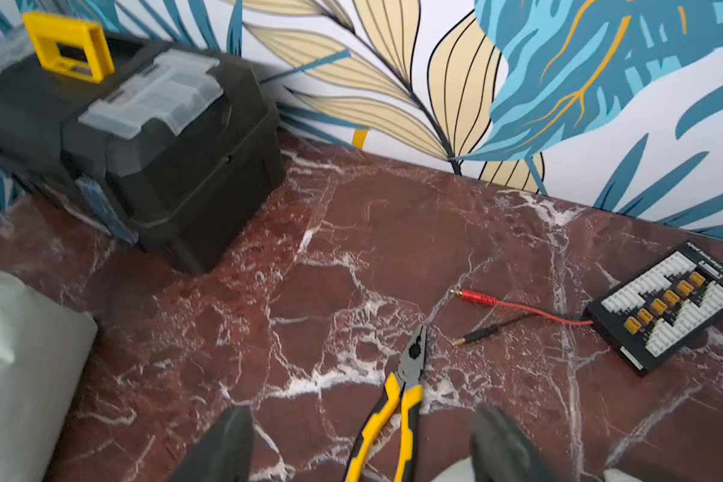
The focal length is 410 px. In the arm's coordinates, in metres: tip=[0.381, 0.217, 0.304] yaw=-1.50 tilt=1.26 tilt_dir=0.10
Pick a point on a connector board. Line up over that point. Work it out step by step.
Connector board: pixel (668, 306)
Where the gripper would land: below the image
Error right in the image ≈ 0.264 m
Error up in the image ≈ 0.172 m
Image right, in the arm's axes = (cos(yaw), sin(yaw)) = (cos(-1.50), sin(-1.50)) = (0.071, -0.997)
Image up, in the arm's axes = (-sin(yaw), cos(yaw)) = (0.997, 0.071)
Move = error right * image right + error up * image up = 0.264 * (0.071, -0.997) + 0.172 * (0.997, 0.071) = (0.190, -0.251) m
Target = tip + move = (0.381, 0.217) + (0.190, -0.251) = (0.571, -0.034) m
Length of the move = sqrt(0.190^2 + (-0.251)^2) = 0.315 m
Lined up before the move (within 0.02 m)? 0.315 >= 0.02, so no
